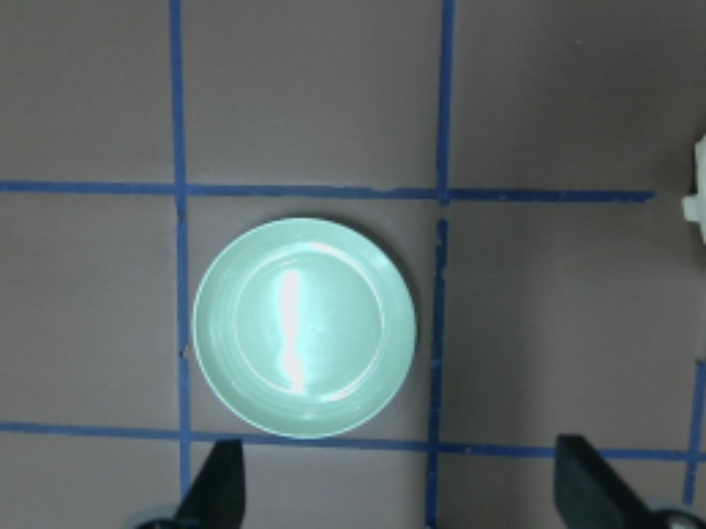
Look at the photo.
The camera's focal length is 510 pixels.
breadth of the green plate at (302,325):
20.7 centimetres.
